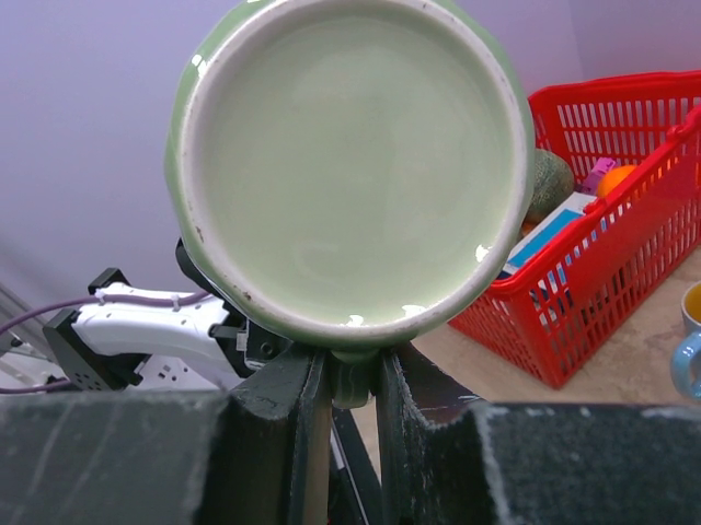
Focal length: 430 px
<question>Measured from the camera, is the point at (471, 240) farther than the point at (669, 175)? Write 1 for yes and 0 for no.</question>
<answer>0</answer>
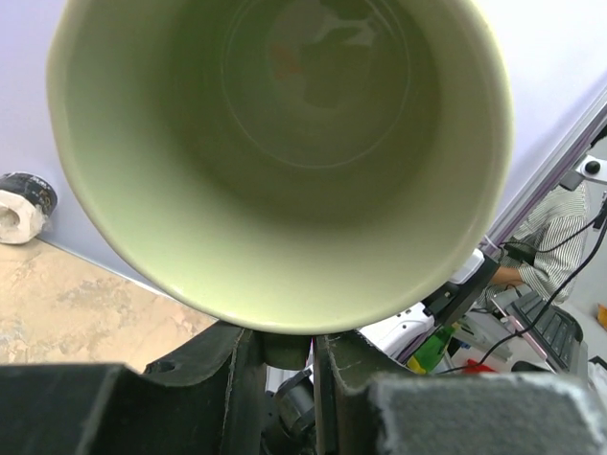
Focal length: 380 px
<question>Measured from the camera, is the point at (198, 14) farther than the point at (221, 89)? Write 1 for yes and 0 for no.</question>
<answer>0</answer>
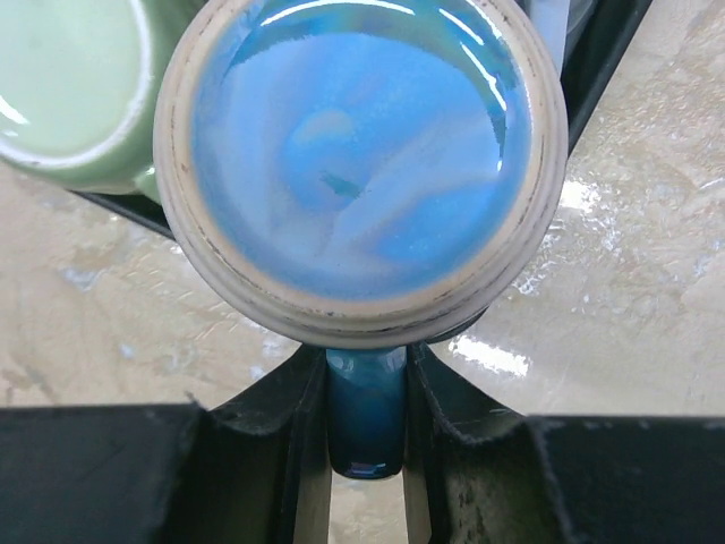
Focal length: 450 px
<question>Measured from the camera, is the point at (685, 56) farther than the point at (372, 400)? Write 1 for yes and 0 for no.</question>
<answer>1</answer>
